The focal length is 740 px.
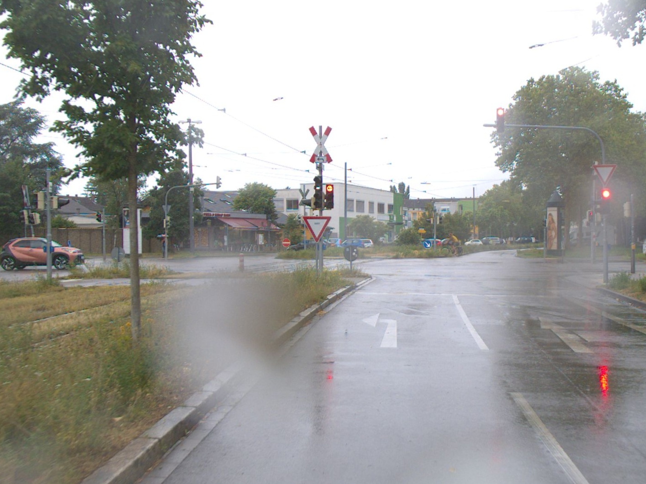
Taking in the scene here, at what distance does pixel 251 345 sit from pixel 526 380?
3.64 meters

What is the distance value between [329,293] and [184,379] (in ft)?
37.4

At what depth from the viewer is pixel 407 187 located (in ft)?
68.9

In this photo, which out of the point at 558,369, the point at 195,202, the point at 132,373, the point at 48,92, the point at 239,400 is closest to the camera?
the point at 132,373

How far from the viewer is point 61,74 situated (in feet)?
26.1

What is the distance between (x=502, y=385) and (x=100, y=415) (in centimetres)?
424

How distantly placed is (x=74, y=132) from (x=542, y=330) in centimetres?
823

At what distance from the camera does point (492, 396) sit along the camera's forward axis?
7212 mm

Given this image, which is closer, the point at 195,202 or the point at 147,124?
the point at 147,124

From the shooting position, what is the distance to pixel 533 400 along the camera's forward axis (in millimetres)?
7216

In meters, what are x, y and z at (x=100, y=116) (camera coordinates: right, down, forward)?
(-2.46, -1.33, 8.40)

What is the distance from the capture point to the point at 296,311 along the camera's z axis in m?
14.0

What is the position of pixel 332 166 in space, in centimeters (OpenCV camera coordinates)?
(33, -253, 2620)

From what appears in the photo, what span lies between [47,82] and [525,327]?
880 cm

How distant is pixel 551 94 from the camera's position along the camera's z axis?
64145mm

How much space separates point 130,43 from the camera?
754 cm

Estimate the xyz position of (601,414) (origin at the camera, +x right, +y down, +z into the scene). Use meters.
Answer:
(9.72, 5.77, 25.35)

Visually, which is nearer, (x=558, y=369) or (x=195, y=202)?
(x=558, y=369)

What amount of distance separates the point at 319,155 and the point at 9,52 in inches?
724

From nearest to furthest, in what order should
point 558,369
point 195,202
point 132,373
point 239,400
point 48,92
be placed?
point 132,373
point 239,400
point 48,92
point 558,369
point 195,202

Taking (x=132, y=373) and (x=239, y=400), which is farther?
(x=239, y=400)

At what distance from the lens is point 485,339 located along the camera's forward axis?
37.7 ft

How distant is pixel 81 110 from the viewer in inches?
316
